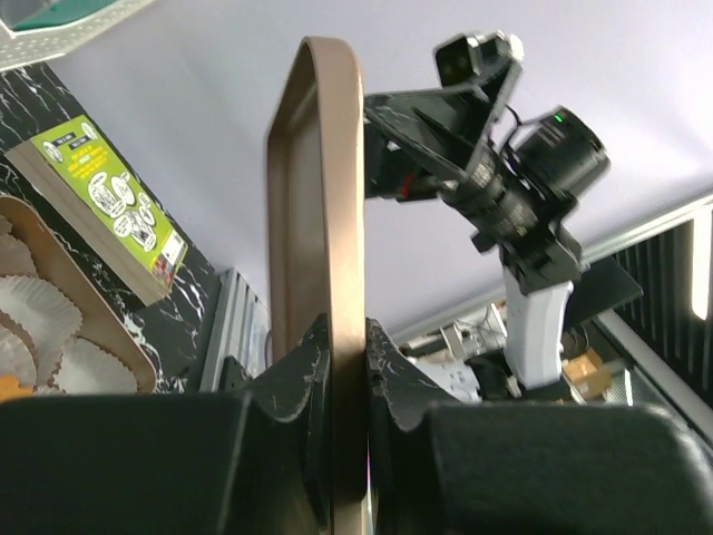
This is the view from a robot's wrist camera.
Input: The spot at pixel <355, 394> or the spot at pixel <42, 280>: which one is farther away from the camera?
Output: The spot at pixel <42, 280>.
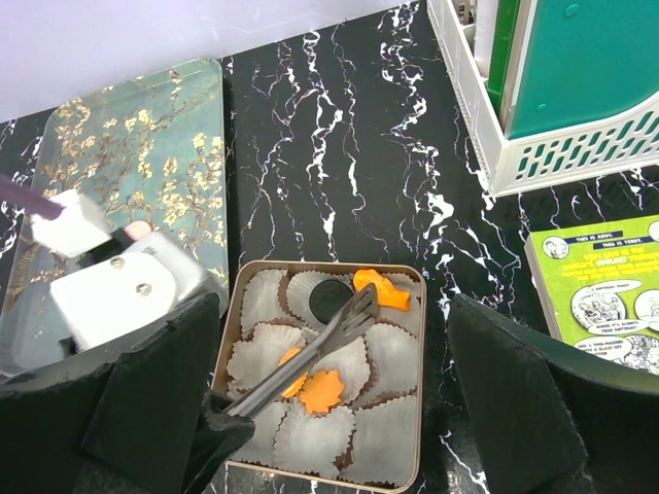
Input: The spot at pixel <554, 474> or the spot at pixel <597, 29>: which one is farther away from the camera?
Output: The spot at pixel <597, 29>.
